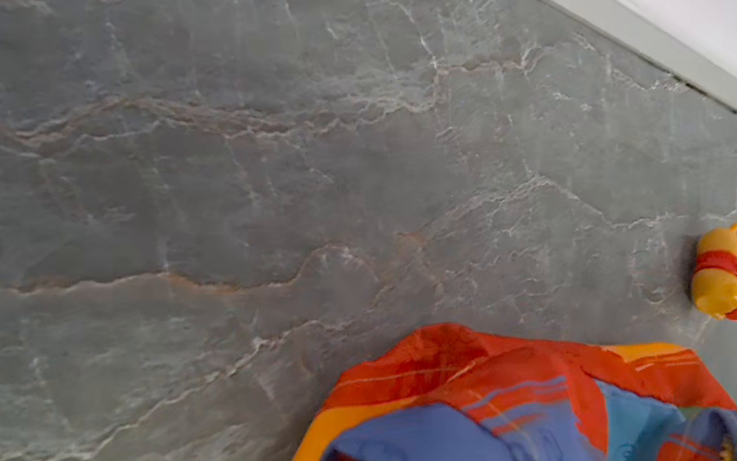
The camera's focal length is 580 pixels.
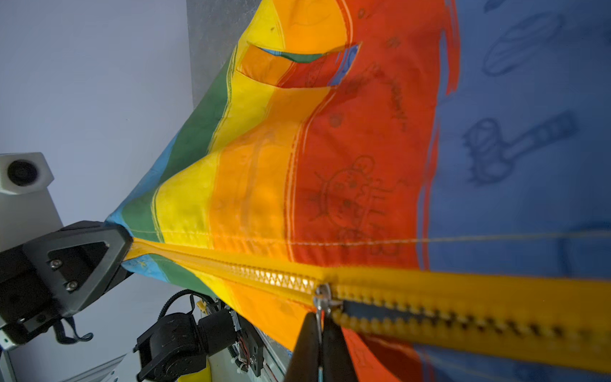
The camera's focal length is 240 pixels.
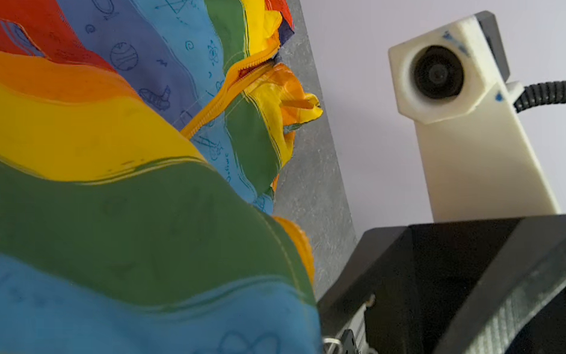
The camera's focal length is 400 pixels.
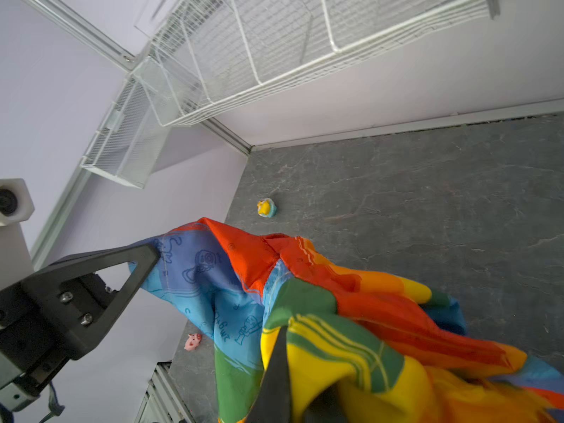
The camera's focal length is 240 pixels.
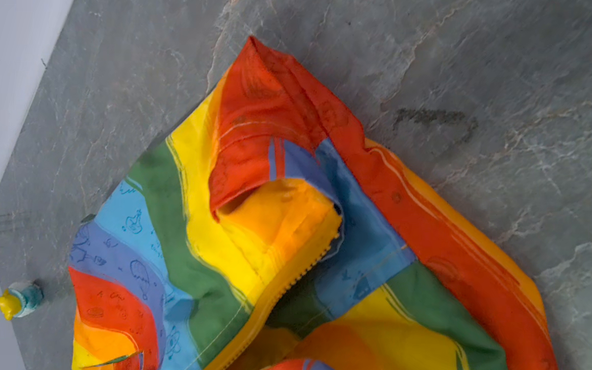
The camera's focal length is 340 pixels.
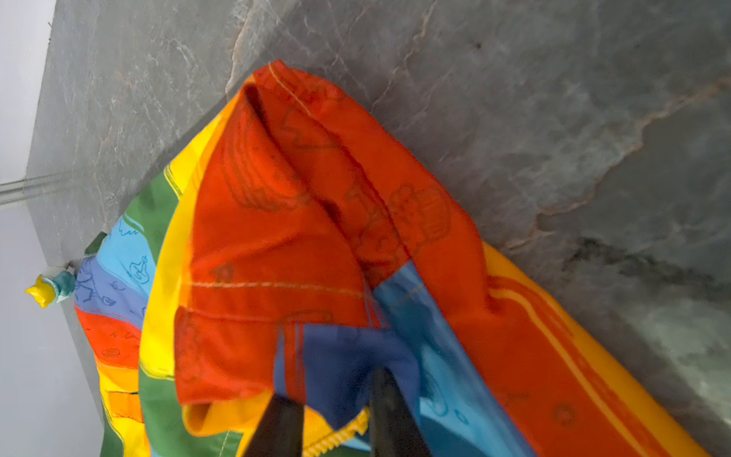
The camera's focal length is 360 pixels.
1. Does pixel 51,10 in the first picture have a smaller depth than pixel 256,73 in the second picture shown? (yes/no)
Yes
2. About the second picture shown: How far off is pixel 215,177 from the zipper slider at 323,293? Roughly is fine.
8 cm
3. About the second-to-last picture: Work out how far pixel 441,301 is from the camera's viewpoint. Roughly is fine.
14 cm
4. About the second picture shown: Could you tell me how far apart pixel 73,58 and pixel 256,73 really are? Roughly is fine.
51 cm
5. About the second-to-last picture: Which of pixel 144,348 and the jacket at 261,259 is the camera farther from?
Pixel 144,348
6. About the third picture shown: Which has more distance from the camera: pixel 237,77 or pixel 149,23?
Pixel 237,77
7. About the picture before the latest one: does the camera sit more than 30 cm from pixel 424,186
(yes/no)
No
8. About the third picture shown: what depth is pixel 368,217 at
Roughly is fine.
77 cm
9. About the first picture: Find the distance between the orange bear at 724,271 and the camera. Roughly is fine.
32 cm
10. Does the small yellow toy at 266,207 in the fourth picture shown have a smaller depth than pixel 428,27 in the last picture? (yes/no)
No
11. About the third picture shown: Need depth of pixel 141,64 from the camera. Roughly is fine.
28 cm
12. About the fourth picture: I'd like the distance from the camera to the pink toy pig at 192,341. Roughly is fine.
66 cm
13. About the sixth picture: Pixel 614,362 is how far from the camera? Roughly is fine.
10 cm
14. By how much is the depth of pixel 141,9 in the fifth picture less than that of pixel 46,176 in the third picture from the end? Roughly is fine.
25 cm
